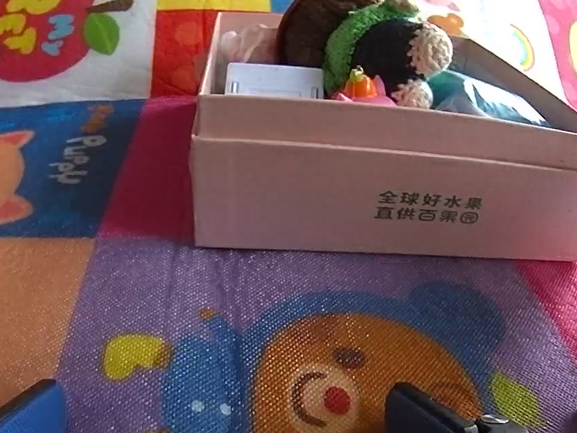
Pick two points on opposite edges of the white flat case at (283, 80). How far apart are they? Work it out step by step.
True span ~ 4.8 cm
Edges: (225, 78), (323, 83)
Apparent span = sqrt((323 - 225)**2 + (83 - 78)**2) = 98 px
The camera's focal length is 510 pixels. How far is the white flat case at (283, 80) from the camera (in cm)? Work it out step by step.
Distance = focal length * true span / apparent span = 510 * 4.8 / 98 = 25.0 cm
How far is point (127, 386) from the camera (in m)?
0.162
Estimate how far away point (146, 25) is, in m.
0.399
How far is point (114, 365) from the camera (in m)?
0.169
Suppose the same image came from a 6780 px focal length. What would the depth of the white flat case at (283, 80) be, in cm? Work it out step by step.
Distance = focal length * true span / apparent span = 6780 * 4.8 / 98 = 332.1 cm
